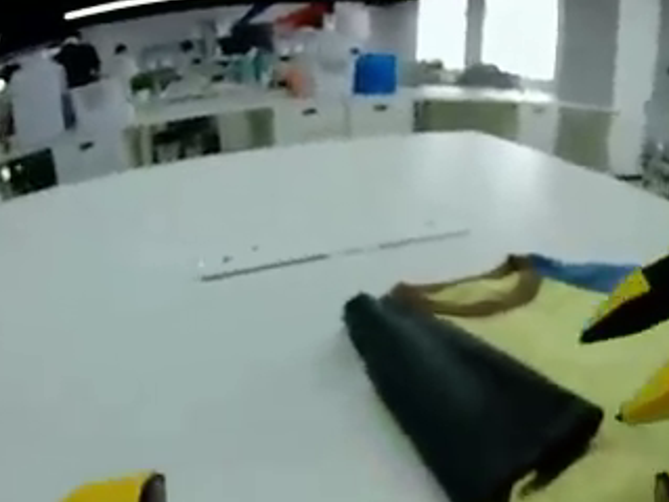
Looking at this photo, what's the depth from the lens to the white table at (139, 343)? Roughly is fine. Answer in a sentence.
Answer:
From where the picture was taken, the white table at (139, 343) is about 0.31 meters away.
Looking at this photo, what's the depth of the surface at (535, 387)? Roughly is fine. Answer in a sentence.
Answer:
From where the picture was taken, the surface at (535, 387) is about 0.20 meters away.
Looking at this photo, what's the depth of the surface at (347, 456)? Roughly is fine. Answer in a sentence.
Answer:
From where the picture was taken, the surface at (347, 456) is about 0.21 meters away.
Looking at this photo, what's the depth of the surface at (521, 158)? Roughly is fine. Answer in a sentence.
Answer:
From where the picture was taken, the surface at (521, 158) is about 0.84 meters away.
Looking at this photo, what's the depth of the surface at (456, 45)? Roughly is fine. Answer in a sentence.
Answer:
From where the picture was taken, the surface at (456, 45) is about 5.68 meters away.
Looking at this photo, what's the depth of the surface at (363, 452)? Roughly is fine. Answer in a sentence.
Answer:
From where the picture was taken, the surface at (363, 452) is about 0.21 meters away.
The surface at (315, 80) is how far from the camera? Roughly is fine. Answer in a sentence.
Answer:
The z-distance from the camera to the surface at (315, 80) is 2.34 meters.
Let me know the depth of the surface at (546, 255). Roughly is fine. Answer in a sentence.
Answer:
Looking through the camera, the surface at (546, 255) is about 0.42 meters away.
